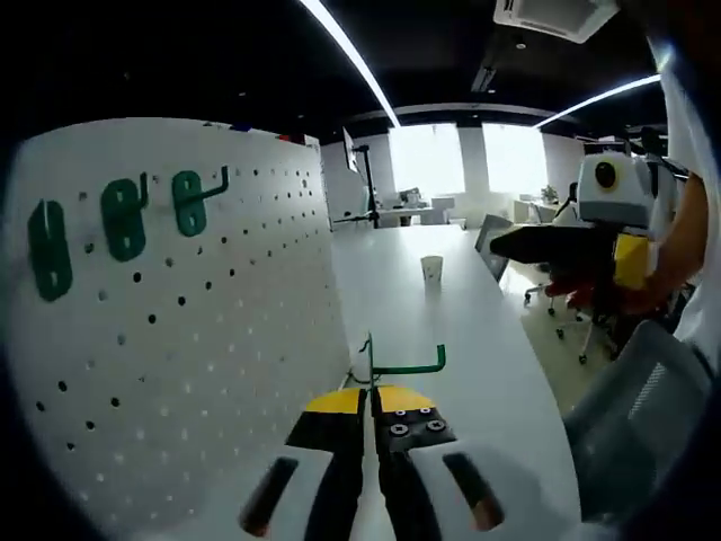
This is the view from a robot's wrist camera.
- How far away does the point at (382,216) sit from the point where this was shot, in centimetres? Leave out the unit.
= 334.9
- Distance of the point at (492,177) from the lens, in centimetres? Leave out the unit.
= 457.9
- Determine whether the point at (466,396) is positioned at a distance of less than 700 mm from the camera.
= Yes
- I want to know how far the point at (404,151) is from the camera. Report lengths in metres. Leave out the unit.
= 4.833
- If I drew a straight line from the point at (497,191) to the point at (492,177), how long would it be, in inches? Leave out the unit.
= 13.0
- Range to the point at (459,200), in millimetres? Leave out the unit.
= 4932
